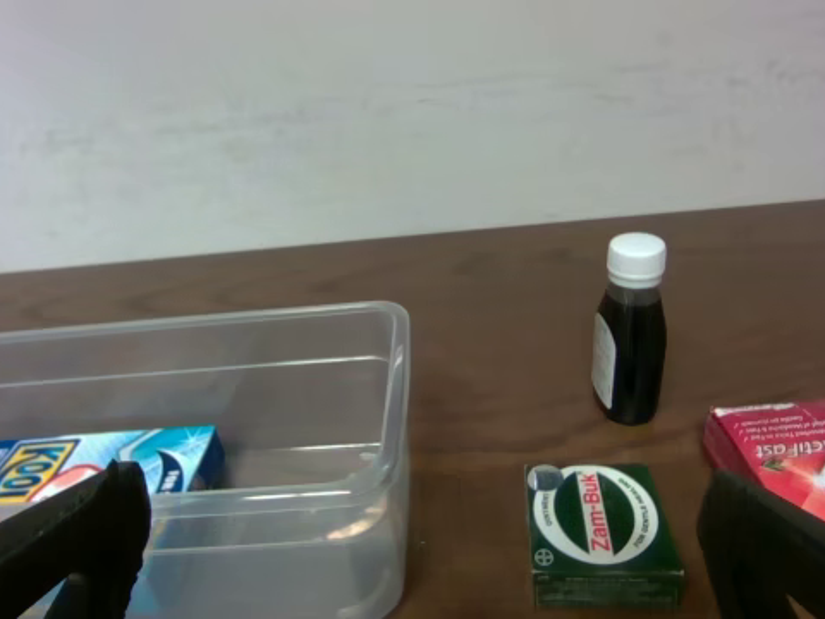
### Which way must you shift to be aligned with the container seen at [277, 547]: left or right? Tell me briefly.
Left, judging by the image.

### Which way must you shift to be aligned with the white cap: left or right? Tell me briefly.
Right, judging by the image.

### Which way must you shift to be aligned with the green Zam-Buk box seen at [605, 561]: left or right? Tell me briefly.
Right, judging by the image.

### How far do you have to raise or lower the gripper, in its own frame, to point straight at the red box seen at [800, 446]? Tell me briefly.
Shift 4.0 inches down.

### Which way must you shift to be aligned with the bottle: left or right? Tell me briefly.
Right, judging by the image.

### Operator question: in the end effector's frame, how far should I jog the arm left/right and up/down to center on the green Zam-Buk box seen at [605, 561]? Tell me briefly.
You'd move 3.1 inches to the right and 5.0 inches down.

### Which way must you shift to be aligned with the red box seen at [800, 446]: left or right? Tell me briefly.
Right, judging by the image.

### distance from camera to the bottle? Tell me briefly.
I'd say 12.2 inches.

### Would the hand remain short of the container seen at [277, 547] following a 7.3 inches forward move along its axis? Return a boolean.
false

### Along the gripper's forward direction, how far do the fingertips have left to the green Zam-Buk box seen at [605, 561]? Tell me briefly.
3.9 inches from the fingertips.

